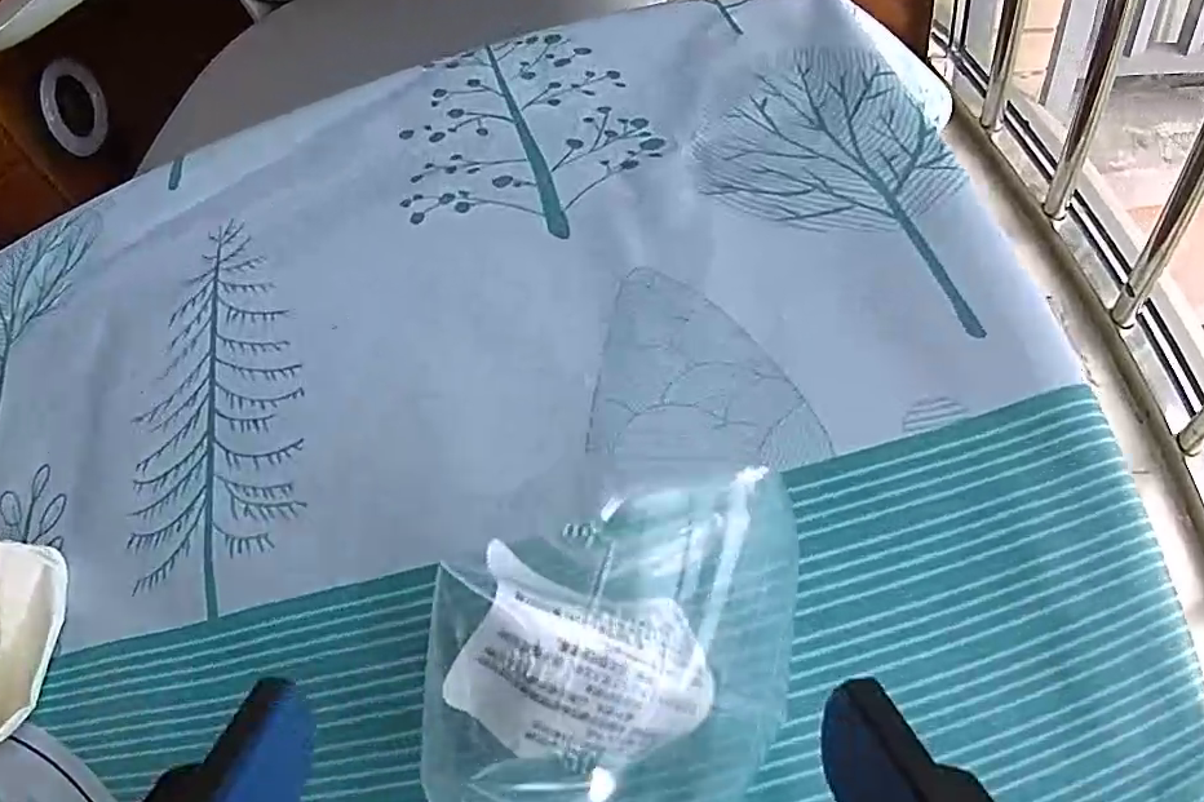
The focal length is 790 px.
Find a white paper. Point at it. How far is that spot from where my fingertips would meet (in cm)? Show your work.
Where the fingertips would meet: at (573, 693), depth ≈ 12.9 cm
White paper: at (553, 672), depth ≈ 12.6 cm
Forward = object depth - fingertip depth = 12.6 - 12.9 = -0.3 cm
Right of the fingertips ≈ -0.3 cm
Down from the fingertips ≈ -0.4 cm
Distance = √(forward² + right² + down²) = √((-0.3)² + (-0.3)² + (-0.4)²) = 0.6 cm
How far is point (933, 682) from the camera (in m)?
0.15
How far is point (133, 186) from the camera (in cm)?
28.2
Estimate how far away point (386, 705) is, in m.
0.17
